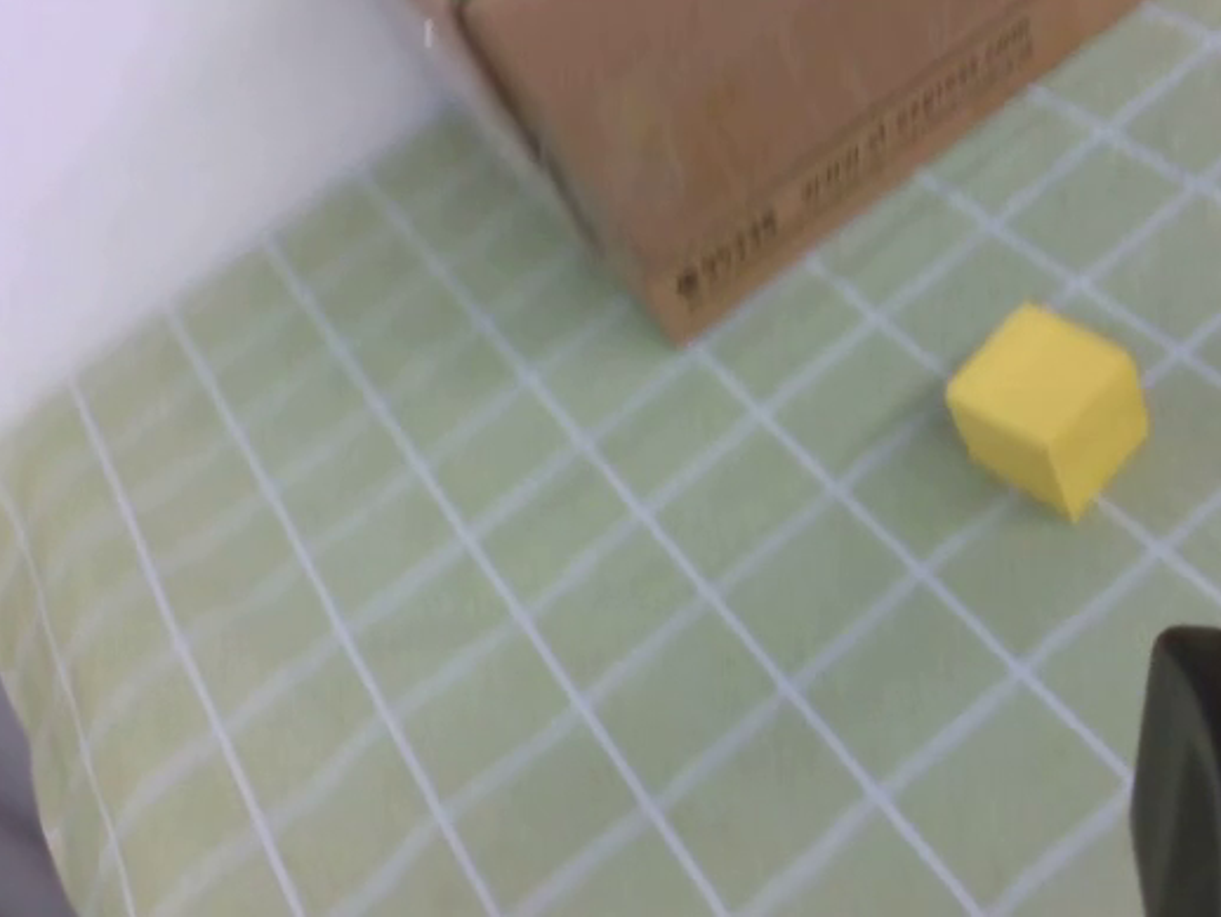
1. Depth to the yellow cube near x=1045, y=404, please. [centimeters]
About 37.2 cm
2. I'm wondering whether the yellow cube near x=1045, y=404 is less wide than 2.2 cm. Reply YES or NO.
NO
